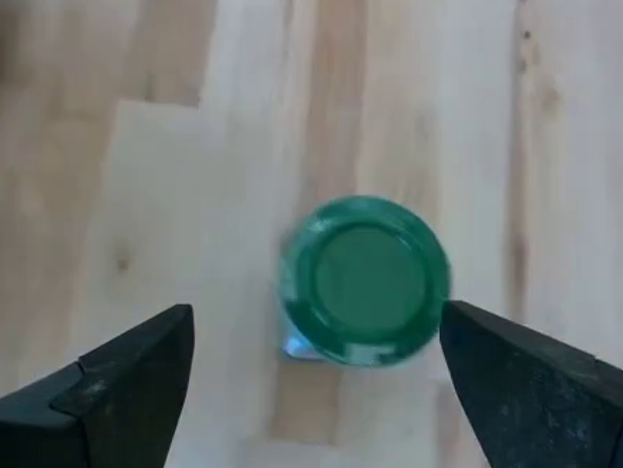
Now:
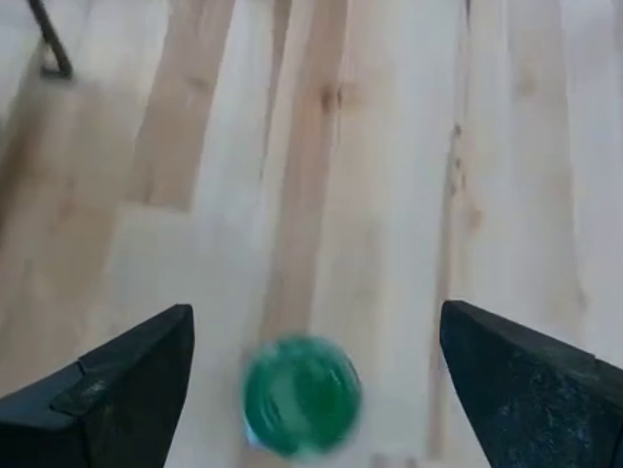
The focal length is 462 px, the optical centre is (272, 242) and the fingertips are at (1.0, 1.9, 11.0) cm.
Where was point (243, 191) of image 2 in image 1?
[263, 81]
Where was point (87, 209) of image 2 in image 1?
[79, 110]
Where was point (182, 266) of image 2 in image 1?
[194, 171]
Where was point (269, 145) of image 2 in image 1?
[292, 26]
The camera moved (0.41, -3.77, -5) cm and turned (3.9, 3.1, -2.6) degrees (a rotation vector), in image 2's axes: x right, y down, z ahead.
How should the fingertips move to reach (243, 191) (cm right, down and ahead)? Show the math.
In image 1: (263, 81)
Lens distortion: small
With the camera's turn undone = (263, 81) rotated by (-3.9, -3.1, 2.6) degrees = (245, 114)
Parallax in y = 114 - 191 = -77 px
Pixels from centre = 114 - 242 = -128 px
Depth = (focal length * move down - pixels from centre * move ahead) / parallax = (462 * (-3.77) - (-128) * (-5)) / (-77) = (-1741.74 - 640) / (-77) = -2381.74 / (-77) = 30.9 cm
Right of the camera = (x - centre x) * depth / focal length = (243 - 272) * 30.9 / 462 = -1.9 cm
Down from the camera = (y - centre y) * depth / focal length = (191 - 242) * 30.9 / 462 = -3.4 cm
From the fingertips = (right, down, depth) - fingertips = (-1.9, -3.4, 30.9) - (1.0, 1.9, 11.0) = (-2.9, -5.3, 19.9) cm
Is that point where the fingertips would close? no
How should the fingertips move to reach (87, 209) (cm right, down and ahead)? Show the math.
In image 1: (79, 110)
Lens distortion: small
With the camera's turn undone = (79, 110) rotated by (-3.9, -3.1, 2.6) degrees = (58, 132)
Parallax in y = 132 - 209 = -77 px
Pixels from centre = 132 - 242 = -110 px
Depth = (focal length * move down - pixels from centre * move ahead) / parallax = (462 * (-3.77) - (-110) * (-5)) / (-77) = (-1741.74 - 550) / (-77) = -2291.74 / (-77) = 29.8 cm
Right of the camera = (x - centre x) * depth / focal length = (87 - 272) * 29.8 / 462 = -11.9 cm
Down from the camera = (y - centre y) * depth / focal length = (209 - 242) * 29.8 / 462 = -2.1 cm
From the fingertips = (right, down, depth) - fingertips = (-11.9, -2.1, 29.8) - (1.0, 1.9, 11.0) = (-12.9, -4.0, 18.8) cm
Is that point where the fingertips would close? no
